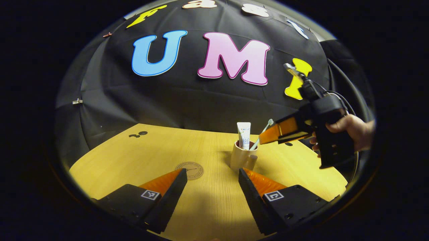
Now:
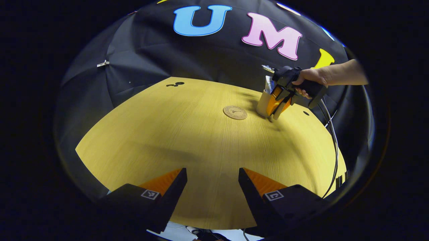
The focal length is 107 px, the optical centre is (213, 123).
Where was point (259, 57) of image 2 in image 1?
[222, 93]
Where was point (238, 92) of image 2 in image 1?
[202, 138]
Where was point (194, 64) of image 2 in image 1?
[155, 109]
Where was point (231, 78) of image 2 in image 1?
[195, 121]
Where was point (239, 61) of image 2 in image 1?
[200, 102]
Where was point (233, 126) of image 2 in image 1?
hidden
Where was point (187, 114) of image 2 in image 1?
[135, 175]
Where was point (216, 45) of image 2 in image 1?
[173, 86]
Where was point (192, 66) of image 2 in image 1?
[154, 112]
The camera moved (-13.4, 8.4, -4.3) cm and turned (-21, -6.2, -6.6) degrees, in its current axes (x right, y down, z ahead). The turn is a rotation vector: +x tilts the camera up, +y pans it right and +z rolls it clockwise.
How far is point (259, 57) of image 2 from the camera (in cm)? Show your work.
In image 1: (222, 93)
Lens distortion: too large to triangulate
Depth ~ 45.6 cm
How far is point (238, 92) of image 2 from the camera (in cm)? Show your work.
In image 1: (202, 138)
Lens distortion: too large to triangulate
Depth ~ 56.3 cm
